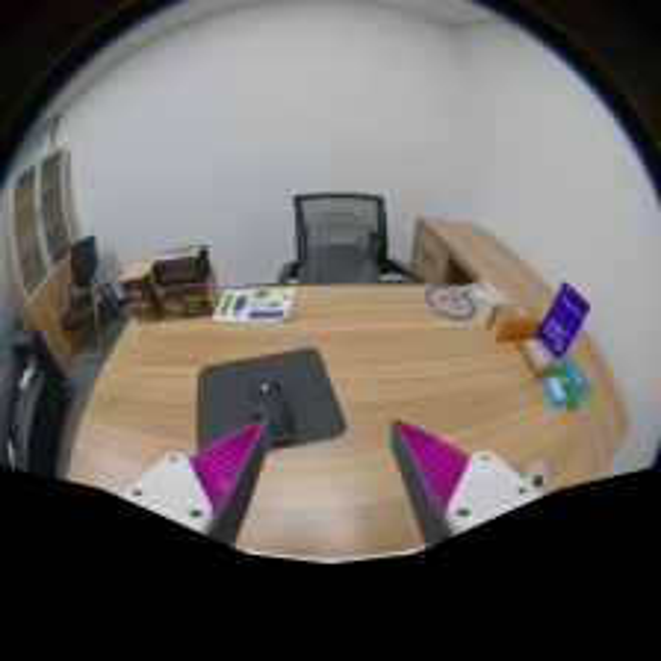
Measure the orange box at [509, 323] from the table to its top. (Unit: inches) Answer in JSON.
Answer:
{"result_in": 3.1}
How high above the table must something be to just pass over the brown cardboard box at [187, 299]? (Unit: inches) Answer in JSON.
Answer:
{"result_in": 3.8}
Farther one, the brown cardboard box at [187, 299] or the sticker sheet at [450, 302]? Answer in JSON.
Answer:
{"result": "sticker sheet"}
